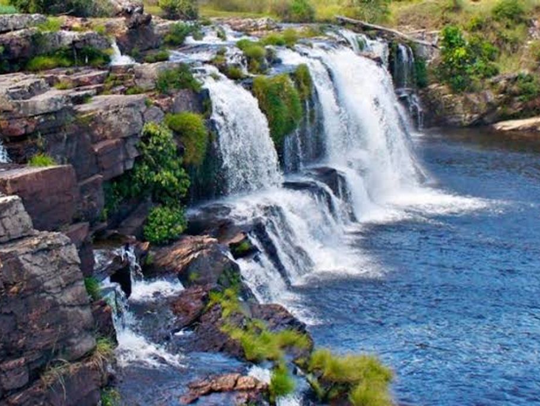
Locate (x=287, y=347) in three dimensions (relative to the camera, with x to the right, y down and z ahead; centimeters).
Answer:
(37, 308, 1830)

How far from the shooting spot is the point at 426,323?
70.4ft

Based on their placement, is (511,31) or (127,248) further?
(511,31)

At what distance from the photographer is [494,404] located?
17.8 m

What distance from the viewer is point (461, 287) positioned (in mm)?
23746

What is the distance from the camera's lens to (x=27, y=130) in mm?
19077

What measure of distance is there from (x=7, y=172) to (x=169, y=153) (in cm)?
690

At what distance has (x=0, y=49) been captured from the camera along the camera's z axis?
82.9 feet

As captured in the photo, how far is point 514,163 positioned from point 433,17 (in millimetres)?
15794

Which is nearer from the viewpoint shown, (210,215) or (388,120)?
(210,215)

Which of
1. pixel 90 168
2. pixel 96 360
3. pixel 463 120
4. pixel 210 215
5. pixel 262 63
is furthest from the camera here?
pixel 463 120

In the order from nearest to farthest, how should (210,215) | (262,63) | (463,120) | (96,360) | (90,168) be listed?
(96,360) < (90,168) < (210,215) < (262,63) < (463,120)

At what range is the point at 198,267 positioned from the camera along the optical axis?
2095 centimetres

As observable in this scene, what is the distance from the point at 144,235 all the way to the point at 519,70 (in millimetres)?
30637

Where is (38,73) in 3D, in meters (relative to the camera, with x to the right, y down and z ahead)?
(-6.72, -3.74, 25.08)

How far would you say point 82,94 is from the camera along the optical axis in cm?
2258

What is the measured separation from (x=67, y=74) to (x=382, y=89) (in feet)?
53.2

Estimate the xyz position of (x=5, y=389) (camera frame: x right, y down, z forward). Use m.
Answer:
(-3.98, 2.79, 13.03)

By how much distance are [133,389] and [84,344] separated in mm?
1976

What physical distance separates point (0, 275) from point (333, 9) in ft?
130

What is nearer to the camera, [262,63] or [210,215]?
[210,215]

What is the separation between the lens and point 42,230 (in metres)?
16.3

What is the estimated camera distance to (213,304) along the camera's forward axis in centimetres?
1929
